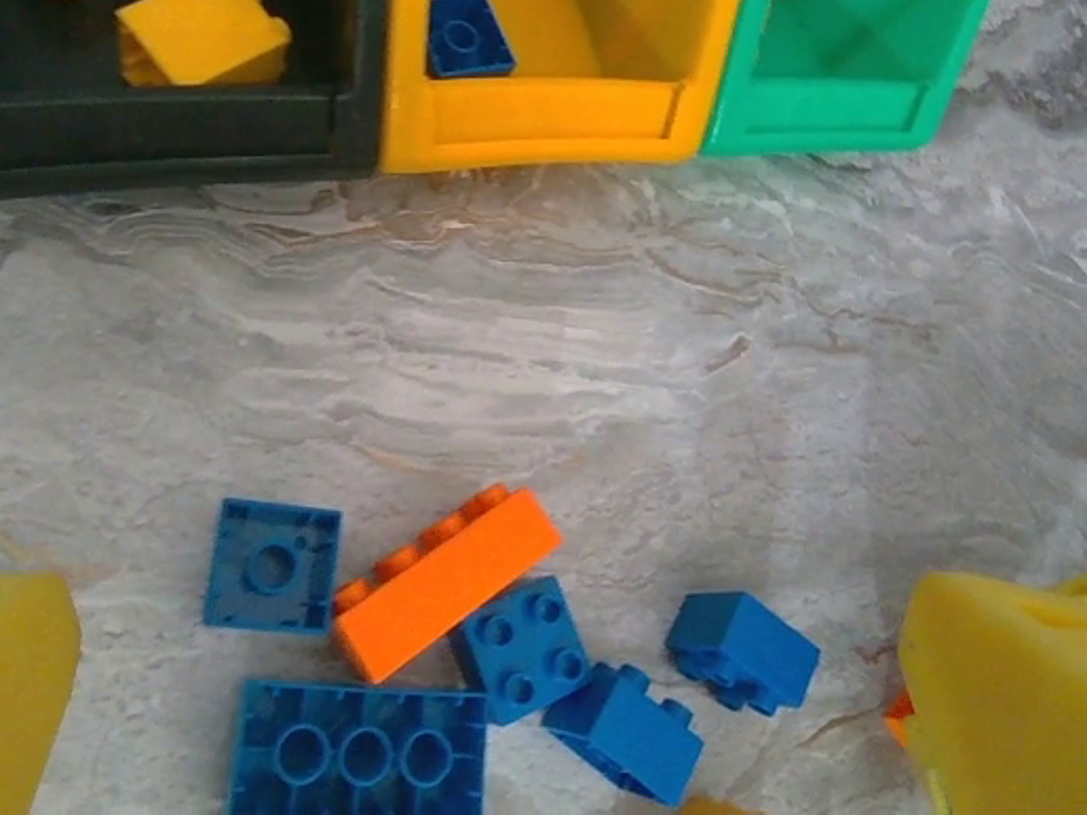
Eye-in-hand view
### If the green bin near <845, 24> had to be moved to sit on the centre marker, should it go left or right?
left

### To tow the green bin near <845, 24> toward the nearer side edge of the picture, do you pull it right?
yes

